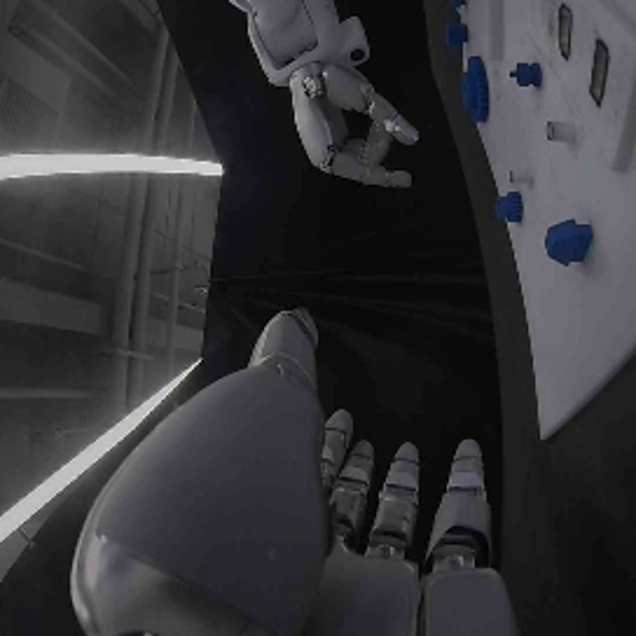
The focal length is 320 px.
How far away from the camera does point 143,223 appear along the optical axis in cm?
216.8

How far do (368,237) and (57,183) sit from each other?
2212 mm

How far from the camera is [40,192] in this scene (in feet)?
5.47

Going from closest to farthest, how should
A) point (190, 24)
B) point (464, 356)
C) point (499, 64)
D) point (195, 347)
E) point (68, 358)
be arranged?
point (499, 64) → point (464, 356) → point (190, 24) → point (68, 358) → point (195, 347)

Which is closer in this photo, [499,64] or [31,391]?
[499,64]

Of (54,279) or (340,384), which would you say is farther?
(54,279)

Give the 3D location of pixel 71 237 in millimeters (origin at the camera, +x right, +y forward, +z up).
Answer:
(-1805, 1897, 521)

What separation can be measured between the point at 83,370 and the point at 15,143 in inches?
60.62

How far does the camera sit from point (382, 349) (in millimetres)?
1014

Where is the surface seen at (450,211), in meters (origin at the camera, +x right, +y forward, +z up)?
(0.501, 1.152, 0.316)

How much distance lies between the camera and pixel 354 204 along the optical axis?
132.2 cm

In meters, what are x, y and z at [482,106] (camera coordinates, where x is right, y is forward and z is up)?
(0.167, 0.276, 0.163)

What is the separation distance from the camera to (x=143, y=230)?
7.082ft

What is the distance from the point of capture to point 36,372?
166.0cm

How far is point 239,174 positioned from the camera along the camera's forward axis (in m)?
1.69

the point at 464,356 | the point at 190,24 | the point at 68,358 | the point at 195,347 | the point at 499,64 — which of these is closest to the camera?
the point at 499,64

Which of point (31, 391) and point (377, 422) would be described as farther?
point (31, 391)

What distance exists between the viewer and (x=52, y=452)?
1762 millimetres

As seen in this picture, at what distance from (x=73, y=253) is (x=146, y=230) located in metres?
0.59

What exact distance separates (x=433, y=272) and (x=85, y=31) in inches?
128.57

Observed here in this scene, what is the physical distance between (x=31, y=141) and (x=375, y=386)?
2.72 m

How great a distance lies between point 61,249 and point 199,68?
150.5 cm

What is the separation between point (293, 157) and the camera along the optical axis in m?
1.56
